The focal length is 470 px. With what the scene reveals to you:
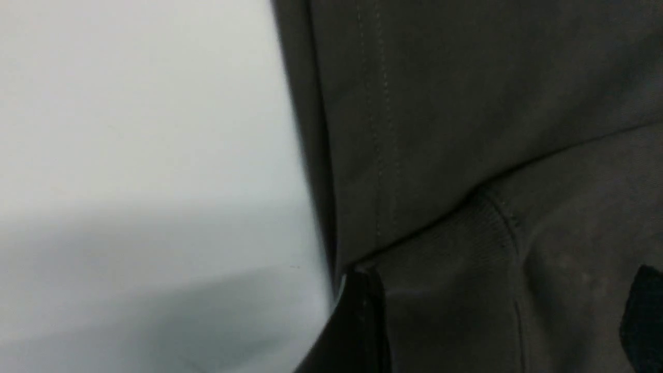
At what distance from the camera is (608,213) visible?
178mm

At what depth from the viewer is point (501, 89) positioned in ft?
0.523

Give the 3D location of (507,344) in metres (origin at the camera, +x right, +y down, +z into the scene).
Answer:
(0.064, 0.056, 0.173)

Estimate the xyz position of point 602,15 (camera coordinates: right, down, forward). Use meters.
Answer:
(0.094, -0.062, 0.165)

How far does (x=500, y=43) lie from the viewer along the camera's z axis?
15.8 cm

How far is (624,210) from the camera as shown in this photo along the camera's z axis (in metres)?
0.179

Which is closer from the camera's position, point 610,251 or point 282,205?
point 282,205

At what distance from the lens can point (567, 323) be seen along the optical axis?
17.9cm

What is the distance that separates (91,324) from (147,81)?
0.076 m

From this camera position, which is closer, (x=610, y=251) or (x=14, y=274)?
(x=14, y=274)

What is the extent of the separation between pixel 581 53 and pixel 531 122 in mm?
30

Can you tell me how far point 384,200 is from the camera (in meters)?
0.154

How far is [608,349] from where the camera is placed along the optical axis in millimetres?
184

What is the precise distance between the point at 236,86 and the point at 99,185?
0.050m

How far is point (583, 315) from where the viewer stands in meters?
0.179

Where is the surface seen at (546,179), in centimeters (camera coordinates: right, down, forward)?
(7.6, -0.5, 16.8)

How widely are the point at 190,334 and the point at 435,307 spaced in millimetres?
83

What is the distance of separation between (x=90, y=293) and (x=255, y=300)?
49 millimetres

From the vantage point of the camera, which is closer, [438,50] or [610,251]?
[438,50]

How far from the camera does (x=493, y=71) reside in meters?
0.158

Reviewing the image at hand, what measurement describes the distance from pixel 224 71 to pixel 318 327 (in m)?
0.089
